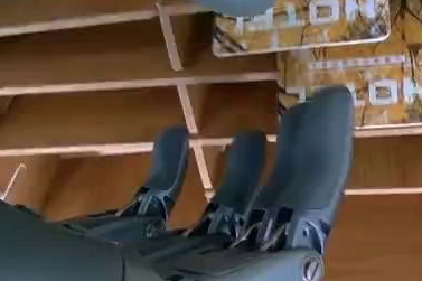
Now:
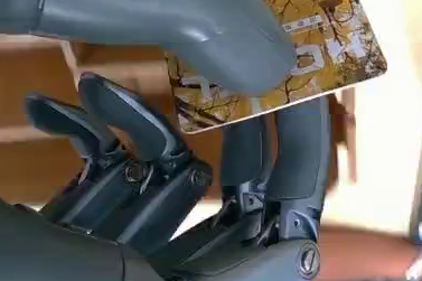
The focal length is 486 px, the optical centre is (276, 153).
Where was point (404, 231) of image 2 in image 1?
out of view
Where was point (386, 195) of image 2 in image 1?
hidden
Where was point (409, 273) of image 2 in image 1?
out of view
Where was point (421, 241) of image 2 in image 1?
out of view
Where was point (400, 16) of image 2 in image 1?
out of view
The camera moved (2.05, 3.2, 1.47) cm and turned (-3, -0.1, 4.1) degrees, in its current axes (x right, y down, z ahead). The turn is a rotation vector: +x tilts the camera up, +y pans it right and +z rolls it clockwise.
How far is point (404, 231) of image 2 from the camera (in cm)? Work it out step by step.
Match in image 1: out of view, so can't triangulate
Depth by eye ~ 58.9 cm
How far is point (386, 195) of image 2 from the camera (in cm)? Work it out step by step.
Match in image 1: hidden, so can't triangulate
Depth by eye ~ 50.9 cm
